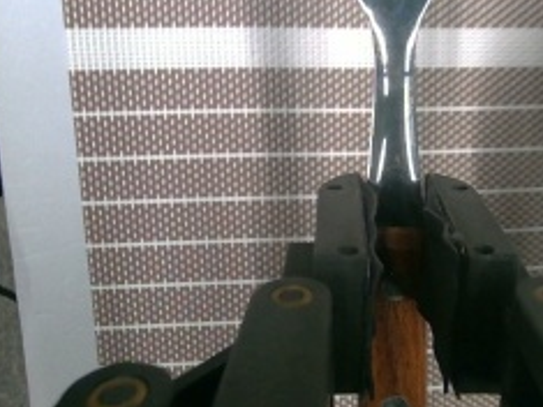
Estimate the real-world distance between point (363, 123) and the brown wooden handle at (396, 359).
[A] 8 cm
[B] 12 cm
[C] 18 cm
A
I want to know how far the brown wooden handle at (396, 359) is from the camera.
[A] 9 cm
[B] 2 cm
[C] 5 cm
A
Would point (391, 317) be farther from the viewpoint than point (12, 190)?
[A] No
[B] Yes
A
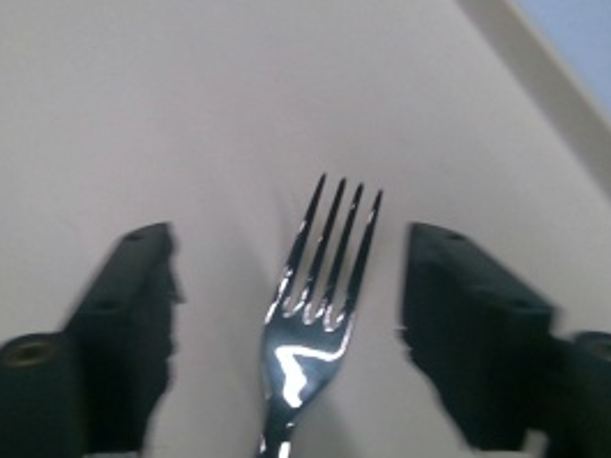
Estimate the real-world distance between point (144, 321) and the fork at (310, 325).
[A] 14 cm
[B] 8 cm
B
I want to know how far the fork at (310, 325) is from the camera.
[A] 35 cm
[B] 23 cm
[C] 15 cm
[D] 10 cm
C
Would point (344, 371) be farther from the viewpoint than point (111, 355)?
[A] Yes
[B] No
A
